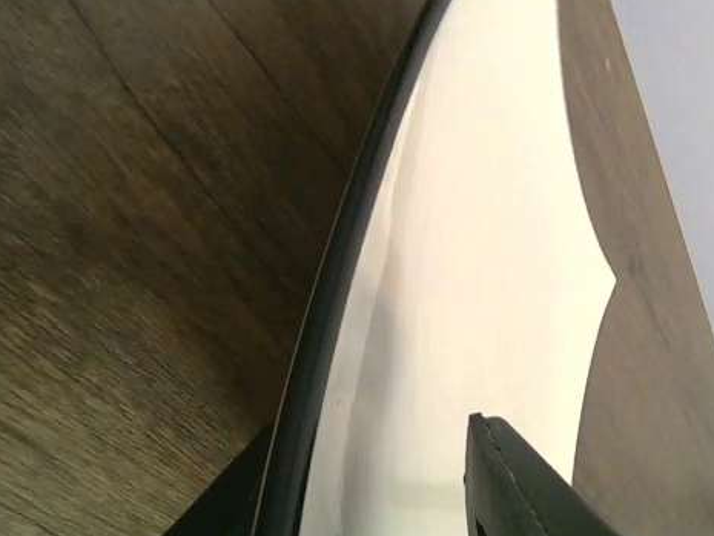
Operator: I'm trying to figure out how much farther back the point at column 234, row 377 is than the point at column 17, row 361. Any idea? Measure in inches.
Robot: ~1.4 inches
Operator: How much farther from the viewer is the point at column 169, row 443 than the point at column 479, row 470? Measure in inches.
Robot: ~2.1 inches
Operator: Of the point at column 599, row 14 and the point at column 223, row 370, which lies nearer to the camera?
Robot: the point at column 223, row 370
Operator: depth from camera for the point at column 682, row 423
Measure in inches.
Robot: ~17.8 inches
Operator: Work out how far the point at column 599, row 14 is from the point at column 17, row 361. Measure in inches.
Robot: ~12.8 inches
